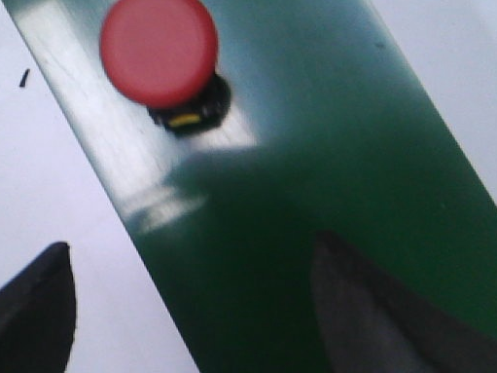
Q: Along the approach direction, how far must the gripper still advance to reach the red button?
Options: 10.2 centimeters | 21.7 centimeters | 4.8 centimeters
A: 4.8 centimeters
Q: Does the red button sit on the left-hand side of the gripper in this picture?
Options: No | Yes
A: Yes
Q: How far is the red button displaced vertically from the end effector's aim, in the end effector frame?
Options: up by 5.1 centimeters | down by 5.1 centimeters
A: up by 5.1 centimeters
